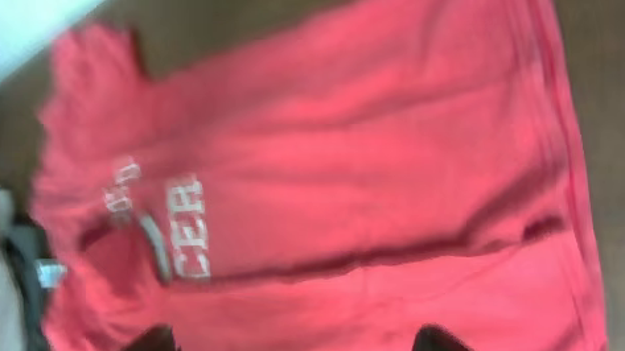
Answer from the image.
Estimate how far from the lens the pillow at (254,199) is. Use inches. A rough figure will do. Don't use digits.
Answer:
Not in the image.
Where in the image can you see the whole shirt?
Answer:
(336,193)
